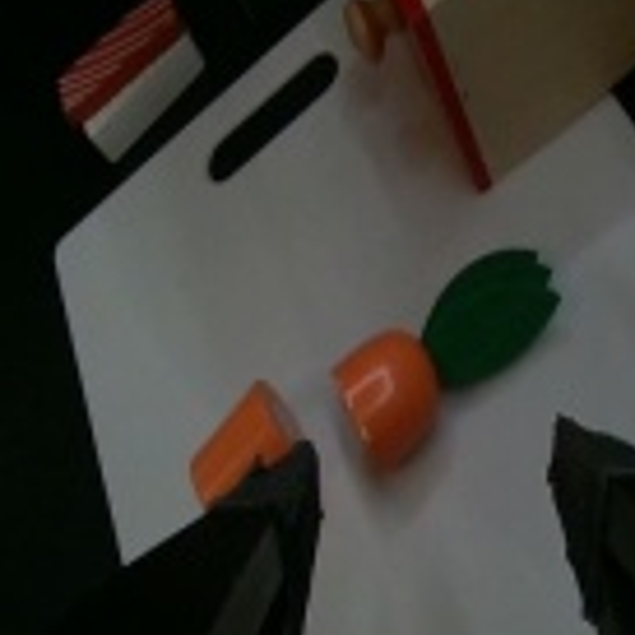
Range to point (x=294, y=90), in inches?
15 inches
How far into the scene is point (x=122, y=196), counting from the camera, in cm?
40 centimeters
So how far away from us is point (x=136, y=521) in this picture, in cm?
33 centimeters
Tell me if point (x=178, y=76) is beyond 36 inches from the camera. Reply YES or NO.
NO
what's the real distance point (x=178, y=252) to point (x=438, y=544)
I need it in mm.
174 millimeters
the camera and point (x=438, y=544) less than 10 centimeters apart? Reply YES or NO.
NO
